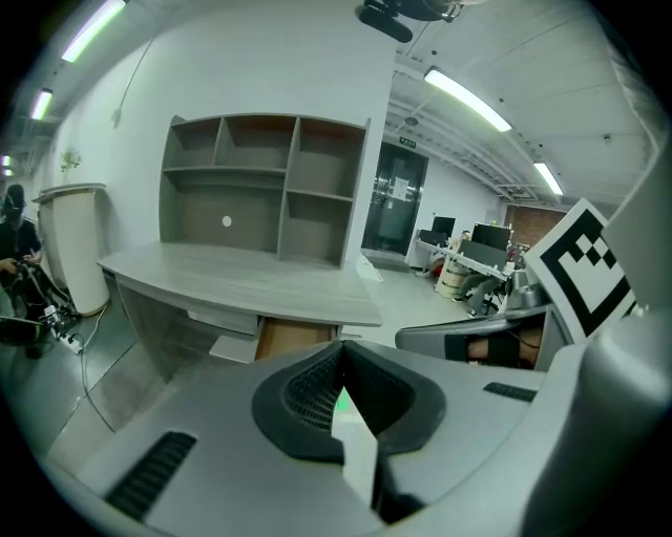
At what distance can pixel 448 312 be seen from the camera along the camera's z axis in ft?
6.30

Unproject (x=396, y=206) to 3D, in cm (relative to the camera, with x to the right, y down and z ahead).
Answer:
(121.7, -128.0, 315.5)

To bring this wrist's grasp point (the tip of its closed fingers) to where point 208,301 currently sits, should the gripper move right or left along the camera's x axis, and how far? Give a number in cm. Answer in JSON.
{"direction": "left", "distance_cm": 29.7}

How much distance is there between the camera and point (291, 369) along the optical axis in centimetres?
6.7

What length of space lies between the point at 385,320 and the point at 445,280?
1.66m

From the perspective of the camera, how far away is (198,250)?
1.787 feet

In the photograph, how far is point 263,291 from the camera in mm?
382

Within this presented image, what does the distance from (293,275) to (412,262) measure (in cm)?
349.4

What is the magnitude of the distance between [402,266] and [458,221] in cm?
194.0

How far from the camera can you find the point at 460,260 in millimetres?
2096

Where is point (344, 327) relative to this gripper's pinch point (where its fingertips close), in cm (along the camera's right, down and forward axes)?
(3.7, 44.0, 110.2)

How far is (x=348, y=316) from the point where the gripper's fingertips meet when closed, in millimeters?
252

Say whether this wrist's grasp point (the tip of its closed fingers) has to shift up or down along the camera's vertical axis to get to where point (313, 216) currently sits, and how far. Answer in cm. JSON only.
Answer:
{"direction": "up", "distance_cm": 26.8}

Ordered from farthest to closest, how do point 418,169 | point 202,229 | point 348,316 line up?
point 418,169, point 202,229, point 348,316

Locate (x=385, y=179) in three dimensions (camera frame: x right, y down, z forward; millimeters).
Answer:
(955, -1770, 2949)

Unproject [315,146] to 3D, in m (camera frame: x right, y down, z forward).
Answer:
(-0.099, -0.501, 0.566)

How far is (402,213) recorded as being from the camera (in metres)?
3.22

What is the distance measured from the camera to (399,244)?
11.368 ft

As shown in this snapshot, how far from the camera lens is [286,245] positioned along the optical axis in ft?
2.26

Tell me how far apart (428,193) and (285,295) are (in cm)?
380.7

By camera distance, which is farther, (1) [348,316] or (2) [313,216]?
(2) [313,216]

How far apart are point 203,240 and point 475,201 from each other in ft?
16.73

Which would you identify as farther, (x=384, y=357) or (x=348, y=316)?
(x=348, y=316)

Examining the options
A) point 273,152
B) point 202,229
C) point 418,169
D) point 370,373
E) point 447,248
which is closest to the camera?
point 370,373

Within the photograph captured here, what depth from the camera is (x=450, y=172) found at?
290.7 centimetres

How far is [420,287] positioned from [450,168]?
2.91 metres

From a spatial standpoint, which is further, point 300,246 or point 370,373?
point 300,246
